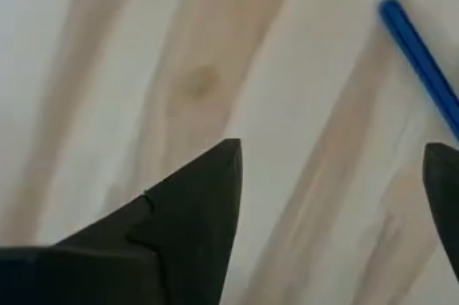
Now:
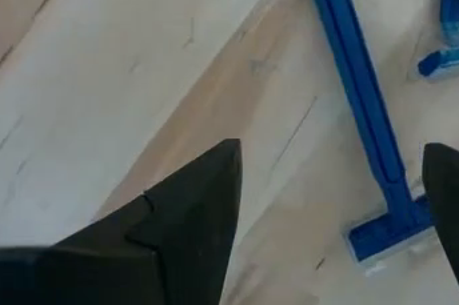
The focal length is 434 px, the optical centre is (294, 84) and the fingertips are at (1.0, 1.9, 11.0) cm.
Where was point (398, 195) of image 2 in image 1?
out of view
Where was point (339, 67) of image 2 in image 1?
[422, 81]
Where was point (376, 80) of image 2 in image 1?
[449, 86]
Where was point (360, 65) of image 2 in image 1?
[436, 79]
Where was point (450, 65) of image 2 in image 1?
out of view
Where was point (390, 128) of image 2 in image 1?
out of view
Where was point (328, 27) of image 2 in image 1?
[409, 58]
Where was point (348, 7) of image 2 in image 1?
[420, 44]
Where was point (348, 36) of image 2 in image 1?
[423, 62]
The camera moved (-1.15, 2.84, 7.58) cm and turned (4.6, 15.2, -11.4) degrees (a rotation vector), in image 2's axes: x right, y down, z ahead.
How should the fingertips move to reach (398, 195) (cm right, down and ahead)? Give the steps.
Same point in image 1: out of view, so can't triangulate
Depth ≈ 15.0 cm
Right of the camera = (x - centre x) * depth / focal length = (398 - 294) * 15.0 / 434 = 3.6 cm
Down from the camera = (y - centre y) * depth / focal length = (195 - 84) * 15.0 / 434 = 3.8 cm
From the fingertips = (right, down, depth) - fingertips = (3.6, 3.8, 15.0) - (1.0, 1.9, 11.0) = (2.6, 1.9, 4.0) cm
Would closing now pinch that exact spot? no
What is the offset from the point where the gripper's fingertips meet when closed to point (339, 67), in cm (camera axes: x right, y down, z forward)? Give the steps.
Same point in image 1: (422, 81)
Lens distortion: small
With the camera's turn undone = (422, 81) rotated by (-4.6, -15.2, 11.4) degrees = (299, 129)
Disparity in y = 129 - 67 = 62 px
Pixels from centre = 129 - 84 = 45 px
Depth = (focal length * move down - pixels from centre * move ahead) / disparity = (434 * 2.84 - 45 * 7.58) / 62 = (1232.56 - 341.1) / 62 = 891.46 / 62 = 14.4 cm
Right of the camera = (x - centre x) * depth / focal length = (339 - 294) * 14.4 / 434 = 1.5 cm
Down from the camera = (y - centre y) * depth / focal length = (67 - 84) * 14.4 / 434 = -0.6 cm
From the fingertips = (right, down, depth) - fingertips = (1.5, -0.6, 14.4) - (1.0, 1.9, 11.0) = (0.5, -2.5, 3.4) cm
Would closing now pinch that exact spot? no
